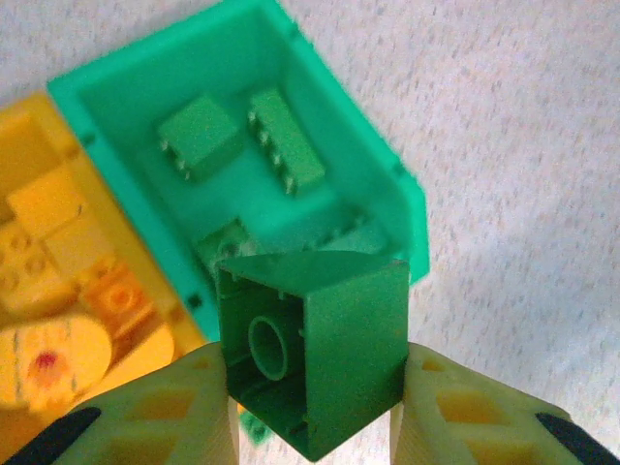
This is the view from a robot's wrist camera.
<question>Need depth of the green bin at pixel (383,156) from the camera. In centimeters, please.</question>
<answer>18.3 cm</answer>
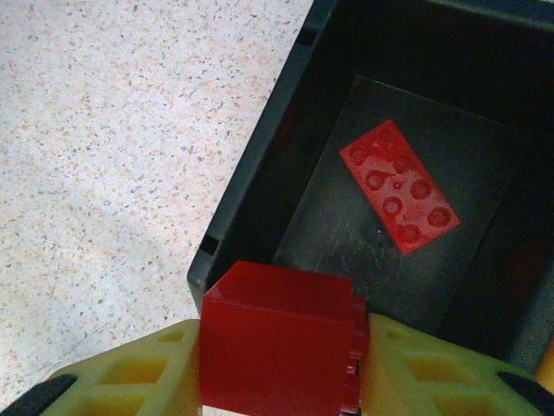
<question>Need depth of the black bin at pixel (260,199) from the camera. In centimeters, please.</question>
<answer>14.7 cm</answer>
